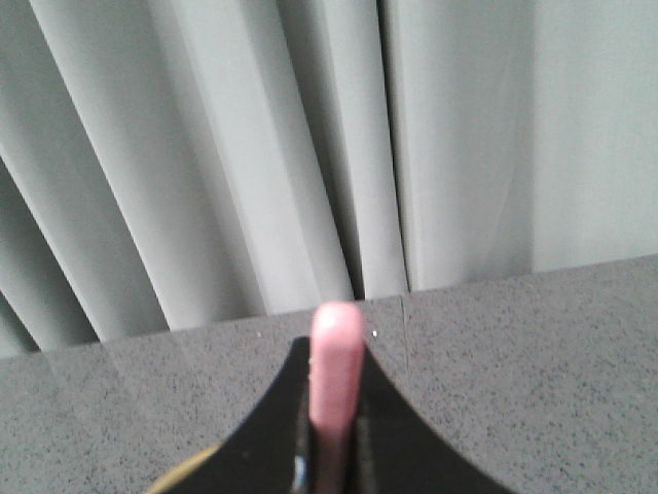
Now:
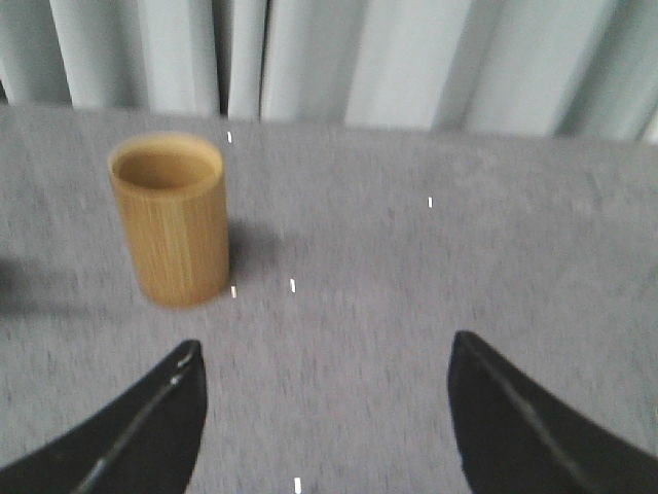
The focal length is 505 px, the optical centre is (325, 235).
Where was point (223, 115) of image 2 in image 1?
[358, 300]
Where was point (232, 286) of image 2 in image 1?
out of view
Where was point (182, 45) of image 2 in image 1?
[289, 223]
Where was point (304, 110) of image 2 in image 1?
[473, 266]
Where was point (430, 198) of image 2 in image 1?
out of view
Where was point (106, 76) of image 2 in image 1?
[204, 284]
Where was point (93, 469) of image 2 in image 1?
on the gripper
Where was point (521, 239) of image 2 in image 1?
out of view
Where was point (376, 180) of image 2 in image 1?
[652, 367]
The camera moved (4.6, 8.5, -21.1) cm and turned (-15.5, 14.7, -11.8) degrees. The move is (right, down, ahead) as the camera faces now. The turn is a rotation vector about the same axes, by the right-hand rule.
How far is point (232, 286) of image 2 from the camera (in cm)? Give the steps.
Same point in image 1: out of view, so can't triangulate
Depth by eye ≈ 45.5 cm
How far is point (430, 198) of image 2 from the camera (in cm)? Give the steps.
Same point in image 1: out of view, so can't triangulate
Depth by eye ≈ 57.9 cm
